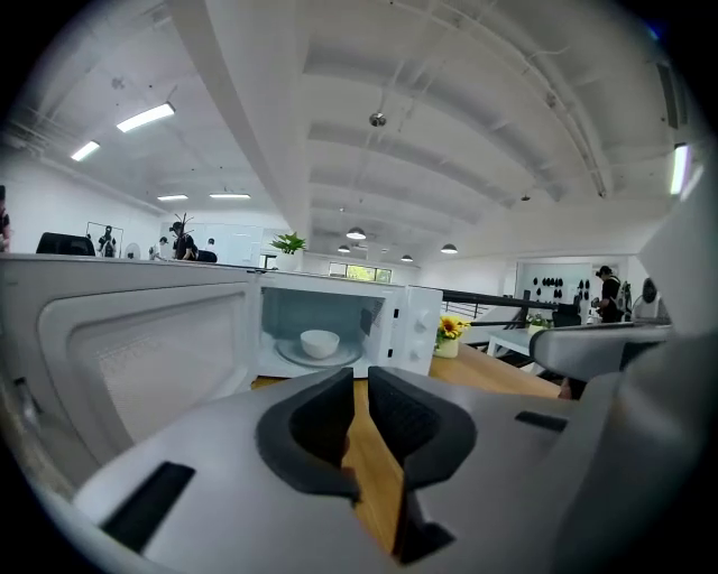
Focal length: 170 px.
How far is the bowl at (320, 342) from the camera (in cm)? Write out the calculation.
Actual span ≈ 8.8 cm
Edge pixels: (302, 344), (338, 344)
Apparent span = 338 - 302 = 36 px
Depth = focal length * actual span / apparent span = 170 * 8.8 / 36 = 41.6 cm
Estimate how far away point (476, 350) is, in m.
0.67
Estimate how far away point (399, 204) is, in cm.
475.6
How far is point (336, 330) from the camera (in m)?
0.60
